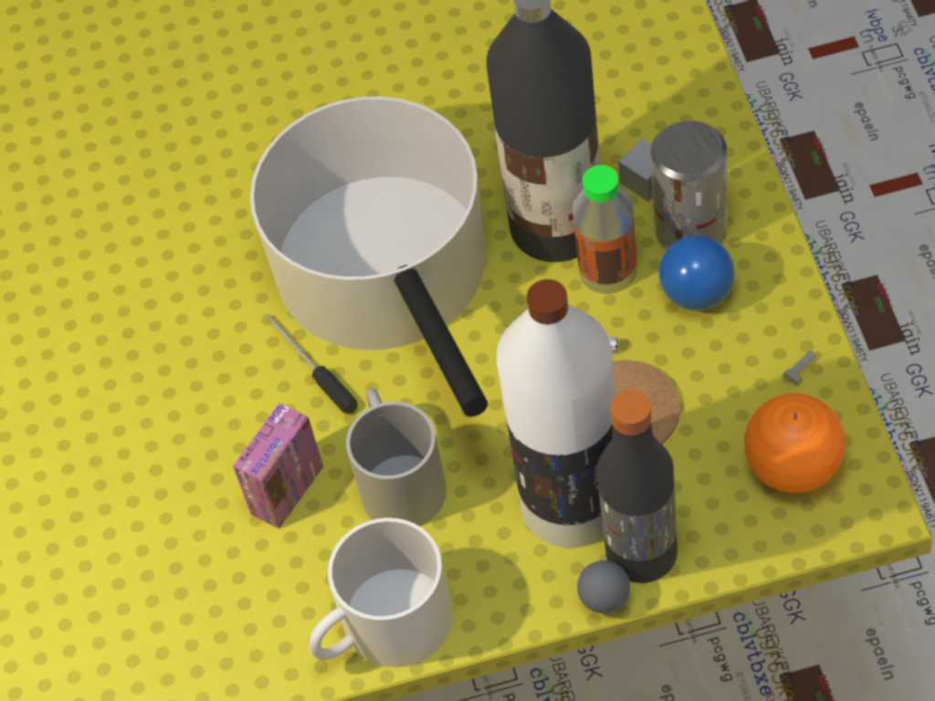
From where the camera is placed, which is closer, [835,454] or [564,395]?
[564,395]

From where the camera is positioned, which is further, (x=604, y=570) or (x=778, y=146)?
(x=778, y=146)

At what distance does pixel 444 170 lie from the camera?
2.088 m

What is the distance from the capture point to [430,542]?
1823 mm

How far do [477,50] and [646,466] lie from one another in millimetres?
615

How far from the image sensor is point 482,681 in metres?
2.679

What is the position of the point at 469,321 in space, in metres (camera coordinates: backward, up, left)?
(-2.040, 0.026, -0.002)

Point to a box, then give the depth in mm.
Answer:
(278, 465), 1890 mm

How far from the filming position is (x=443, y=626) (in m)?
1.853

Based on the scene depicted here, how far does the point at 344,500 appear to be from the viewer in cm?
195.3

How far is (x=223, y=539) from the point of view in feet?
6.376

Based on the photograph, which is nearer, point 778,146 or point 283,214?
point 283,214

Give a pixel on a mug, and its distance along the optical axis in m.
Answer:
[386, 586], 1.899 m

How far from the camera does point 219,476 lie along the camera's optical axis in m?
1.978

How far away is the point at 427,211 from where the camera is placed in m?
2.107

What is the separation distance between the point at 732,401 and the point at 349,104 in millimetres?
435

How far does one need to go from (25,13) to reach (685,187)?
745 mm

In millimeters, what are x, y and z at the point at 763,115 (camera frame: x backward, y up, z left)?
(-3095, 320, -403)

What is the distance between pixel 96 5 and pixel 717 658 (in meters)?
1.041
